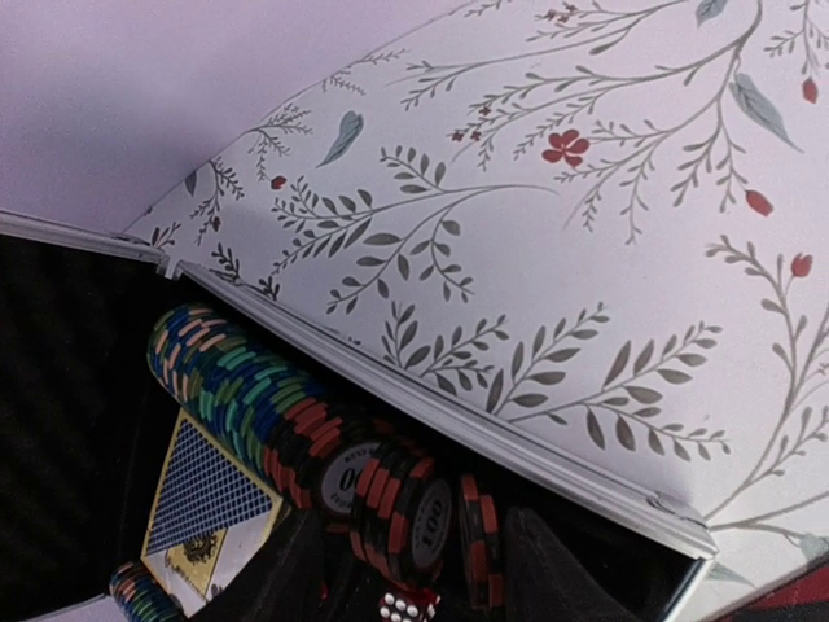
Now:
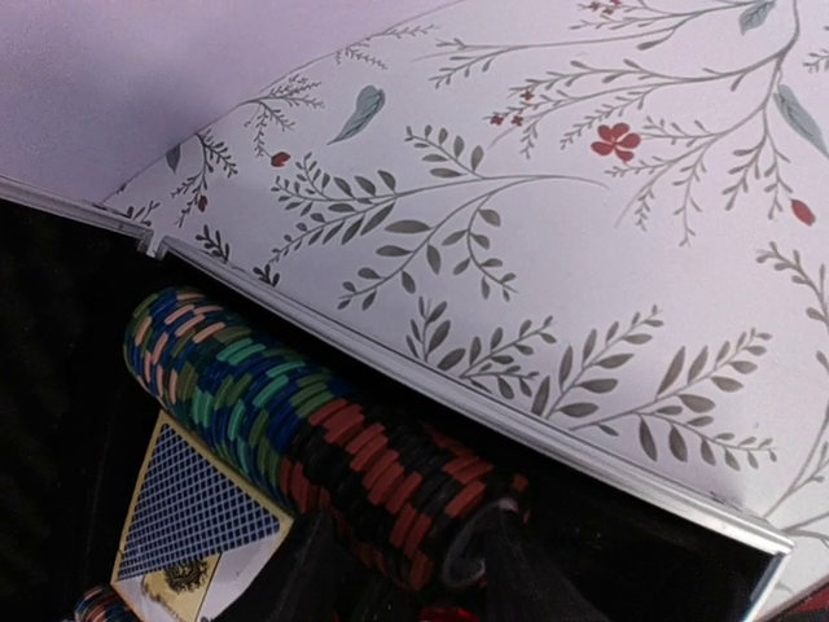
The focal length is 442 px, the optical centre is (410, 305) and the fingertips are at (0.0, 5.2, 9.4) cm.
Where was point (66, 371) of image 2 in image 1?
[100, 376]
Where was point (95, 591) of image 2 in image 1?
[127, 566]
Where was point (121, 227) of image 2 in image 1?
[141, 255]
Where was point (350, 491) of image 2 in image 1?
[309, 472]
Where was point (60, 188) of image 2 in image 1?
[92, 218]
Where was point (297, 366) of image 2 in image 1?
[279, 370]
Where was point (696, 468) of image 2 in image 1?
[644, 458]
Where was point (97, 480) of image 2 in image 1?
[128, 467]
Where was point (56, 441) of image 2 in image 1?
[93, 435]
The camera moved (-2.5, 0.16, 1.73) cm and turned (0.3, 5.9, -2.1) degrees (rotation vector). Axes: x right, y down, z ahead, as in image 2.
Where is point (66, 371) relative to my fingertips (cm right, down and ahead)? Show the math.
Match in image 1: (100, 376)
Lens distortion: too large to triangulate
Depth ≈ 12.4 cm
Right of the camera ≈ -12.3 cm
Down from the camera ≈ 2.4 cm
From the fingertips = (right, down, depth) − fingertips = (-12.3, 2.4, 12.4) − (0.0, 5.2, 9.4) = (-12.3, -2.8, 3.0) cm
Between the fingers? no
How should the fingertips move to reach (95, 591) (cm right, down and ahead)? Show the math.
Match in image 1: (127, 566)
Lens distortion: too large to triangulate
Depth ≈ 12.7 cm
Right of the camera ≈ -13.4 cm
Down from the camera ≈ 12.2 cm
From the fingertips = (right, down, depth) − fingertips = (-13.4, 12.2, 12.7) − (0.0, 5.2, 9.4) = (-13.4, 7.0, 3.3) cm
Between the fingers? no
